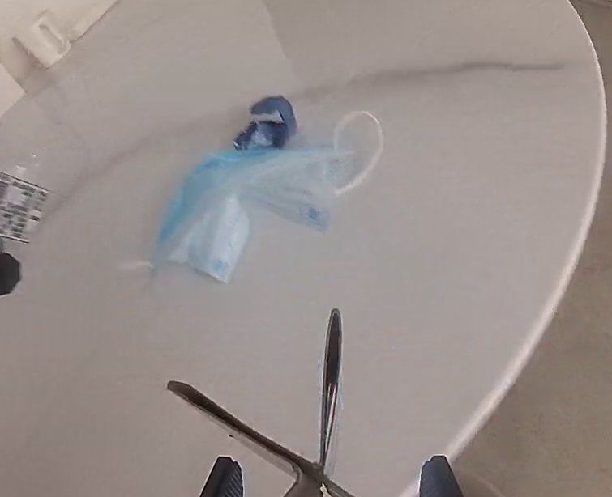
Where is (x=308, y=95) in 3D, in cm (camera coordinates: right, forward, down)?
(0.1, 42.3, -13.5)

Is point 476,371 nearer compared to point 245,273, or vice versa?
point 476,371

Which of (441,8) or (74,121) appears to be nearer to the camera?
(441,8)

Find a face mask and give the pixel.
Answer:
(242,194)

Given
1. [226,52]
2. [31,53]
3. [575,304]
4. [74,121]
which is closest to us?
[226,52]

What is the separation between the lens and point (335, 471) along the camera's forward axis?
22.5 cm

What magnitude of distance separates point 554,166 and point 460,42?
6.95 inches

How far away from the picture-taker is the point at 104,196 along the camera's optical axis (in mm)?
449

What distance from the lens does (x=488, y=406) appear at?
221mm

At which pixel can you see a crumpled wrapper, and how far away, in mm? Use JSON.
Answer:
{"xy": [268, 123], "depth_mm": 387}

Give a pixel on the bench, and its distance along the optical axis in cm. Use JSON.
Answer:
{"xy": [412, 16], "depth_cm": 45.7}

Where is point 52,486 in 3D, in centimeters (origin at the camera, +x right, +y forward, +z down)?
(-17.7, 27.9, 15.2)

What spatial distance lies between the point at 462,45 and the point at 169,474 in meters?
0.403

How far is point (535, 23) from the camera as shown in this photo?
0.396 m

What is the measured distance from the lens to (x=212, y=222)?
321 millimetres

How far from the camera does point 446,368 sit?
0.237m

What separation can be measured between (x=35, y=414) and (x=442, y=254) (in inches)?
12.23

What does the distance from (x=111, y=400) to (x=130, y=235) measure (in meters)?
0.146

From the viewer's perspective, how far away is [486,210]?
287 millimetres

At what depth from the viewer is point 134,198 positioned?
0.425m
